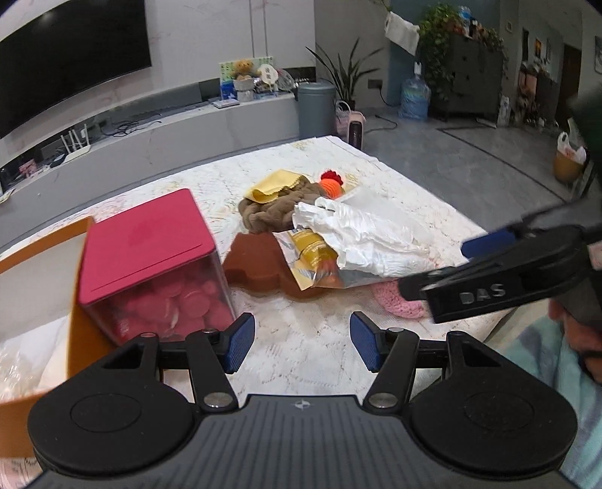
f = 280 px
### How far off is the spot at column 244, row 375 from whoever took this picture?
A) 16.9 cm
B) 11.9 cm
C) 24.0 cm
C

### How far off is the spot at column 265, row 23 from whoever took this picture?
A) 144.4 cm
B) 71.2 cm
A

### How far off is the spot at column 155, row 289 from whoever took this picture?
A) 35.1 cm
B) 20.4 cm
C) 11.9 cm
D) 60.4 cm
B

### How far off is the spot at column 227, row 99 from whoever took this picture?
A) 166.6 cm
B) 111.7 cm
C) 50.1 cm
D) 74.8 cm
A

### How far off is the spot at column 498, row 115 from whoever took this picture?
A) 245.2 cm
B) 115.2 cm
A

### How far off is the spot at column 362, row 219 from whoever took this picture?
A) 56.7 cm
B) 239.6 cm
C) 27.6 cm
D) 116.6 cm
C

